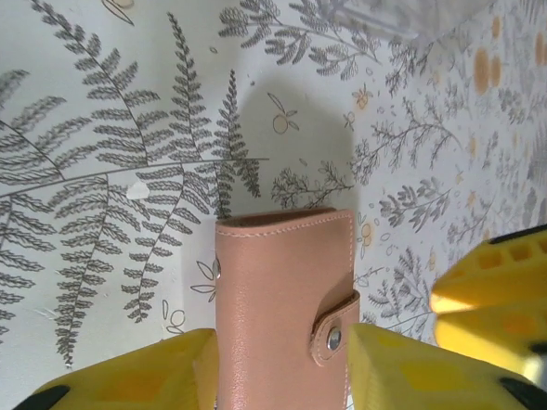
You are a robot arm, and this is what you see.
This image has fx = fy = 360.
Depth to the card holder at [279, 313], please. About 5.2 inches
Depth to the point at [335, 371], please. About 6.4 inches
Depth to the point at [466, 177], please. About 12.3 inches
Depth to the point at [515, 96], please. About 15.7 inches
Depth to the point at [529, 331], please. About 4.6 inches
